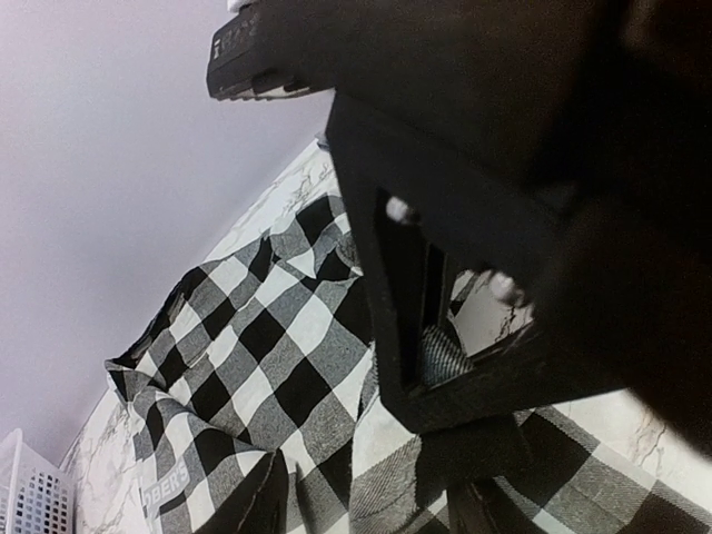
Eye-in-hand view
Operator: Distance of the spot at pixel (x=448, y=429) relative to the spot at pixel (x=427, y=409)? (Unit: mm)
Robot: 8 mm
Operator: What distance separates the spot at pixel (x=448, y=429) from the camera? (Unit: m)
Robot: 0.086 m
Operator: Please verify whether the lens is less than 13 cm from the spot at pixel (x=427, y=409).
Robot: yes
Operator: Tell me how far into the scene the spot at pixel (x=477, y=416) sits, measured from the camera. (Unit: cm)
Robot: 7.3 cm
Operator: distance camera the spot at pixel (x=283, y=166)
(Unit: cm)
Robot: 51.9 cm
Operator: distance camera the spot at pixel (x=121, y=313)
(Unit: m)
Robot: 0.453 m
